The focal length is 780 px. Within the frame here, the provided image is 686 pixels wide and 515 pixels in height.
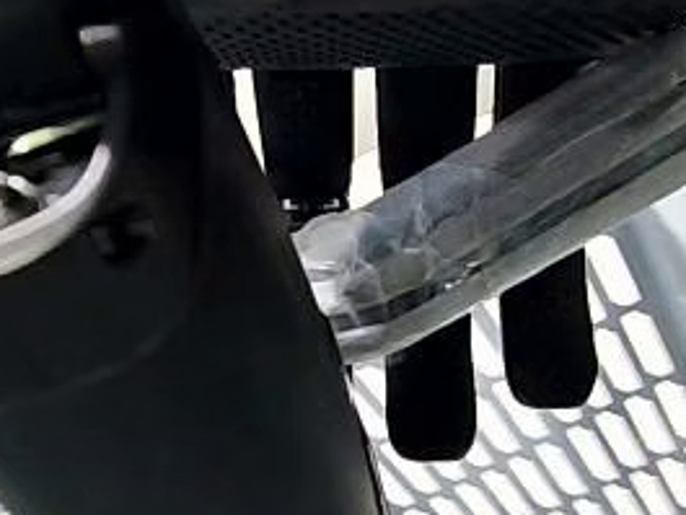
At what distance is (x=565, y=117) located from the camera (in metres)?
0.09

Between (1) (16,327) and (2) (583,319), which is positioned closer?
(1) (16,327)

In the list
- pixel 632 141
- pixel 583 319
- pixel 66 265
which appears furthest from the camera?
pixel 583 319

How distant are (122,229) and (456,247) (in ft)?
0.16

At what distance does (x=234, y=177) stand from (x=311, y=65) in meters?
0.03

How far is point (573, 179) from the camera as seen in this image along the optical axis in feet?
0.30

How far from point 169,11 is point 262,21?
1.4cm

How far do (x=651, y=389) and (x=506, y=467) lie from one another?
7.8 centimetres

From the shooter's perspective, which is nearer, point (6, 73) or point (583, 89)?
point (6, 73)

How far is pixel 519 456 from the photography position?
0.35 m

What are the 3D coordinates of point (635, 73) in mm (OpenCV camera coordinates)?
(33, -21, 89)

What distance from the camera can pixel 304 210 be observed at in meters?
0.14

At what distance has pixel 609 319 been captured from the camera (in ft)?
1.02

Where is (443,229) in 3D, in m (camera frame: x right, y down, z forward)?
(0.012, -0.003, 0.092)

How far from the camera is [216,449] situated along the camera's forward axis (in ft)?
0.20

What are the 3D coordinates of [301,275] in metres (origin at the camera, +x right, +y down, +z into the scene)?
(-0.003, 0.002, 0.064)

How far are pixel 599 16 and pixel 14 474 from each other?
0.06 metres

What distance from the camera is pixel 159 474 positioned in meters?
0.06

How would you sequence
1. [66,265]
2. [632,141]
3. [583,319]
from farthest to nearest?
[583,319], [632,141], [66,265]

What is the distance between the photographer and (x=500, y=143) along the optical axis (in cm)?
9.2

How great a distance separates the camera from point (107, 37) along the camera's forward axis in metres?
0.05
